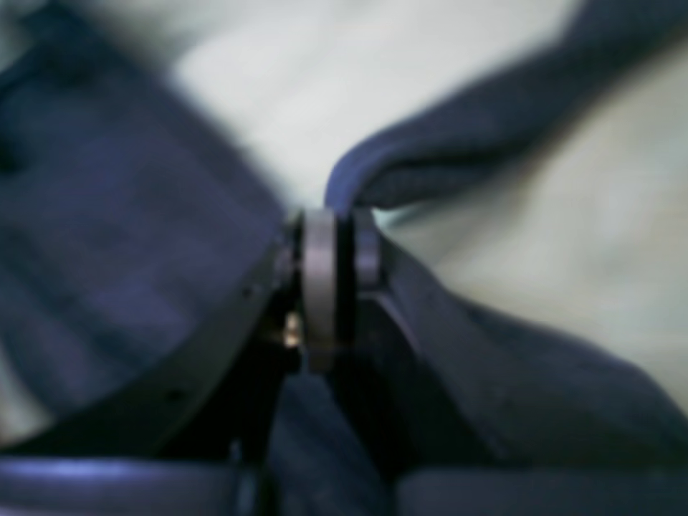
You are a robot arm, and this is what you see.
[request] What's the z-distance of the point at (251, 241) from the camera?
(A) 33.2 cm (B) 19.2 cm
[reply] B
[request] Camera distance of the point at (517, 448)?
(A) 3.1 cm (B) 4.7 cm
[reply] B
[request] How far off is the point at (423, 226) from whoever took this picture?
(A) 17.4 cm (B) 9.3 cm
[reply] A
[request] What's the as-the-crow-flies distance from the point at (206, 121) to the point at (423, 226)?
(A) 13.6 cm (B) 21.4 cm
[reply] A
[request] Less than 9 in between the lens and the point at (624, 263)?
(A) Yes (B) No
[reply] A
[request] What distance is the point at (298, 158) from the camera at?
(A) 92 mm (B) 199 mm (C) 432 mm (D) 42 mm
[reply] B
